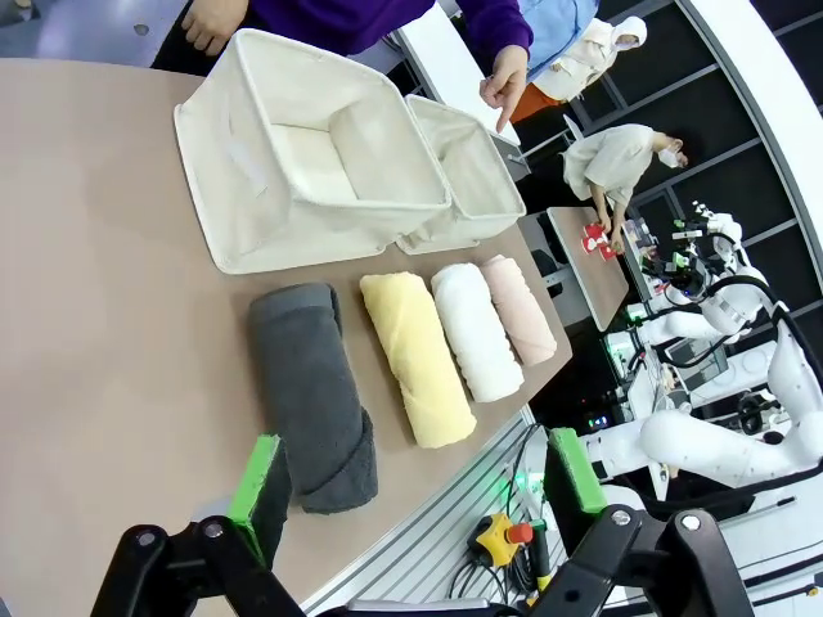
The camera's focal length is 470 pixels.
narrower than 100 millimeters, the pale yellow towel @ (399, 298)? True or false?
True
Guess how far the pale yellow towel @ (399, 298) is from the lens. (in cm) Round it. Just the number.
55
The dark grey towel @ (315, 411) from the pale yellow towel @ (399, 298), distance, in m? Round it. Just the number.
0.20
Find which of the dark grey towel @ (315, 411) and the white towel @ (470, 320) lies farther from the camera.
white towel
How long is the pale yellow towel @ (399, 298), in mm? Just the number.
210
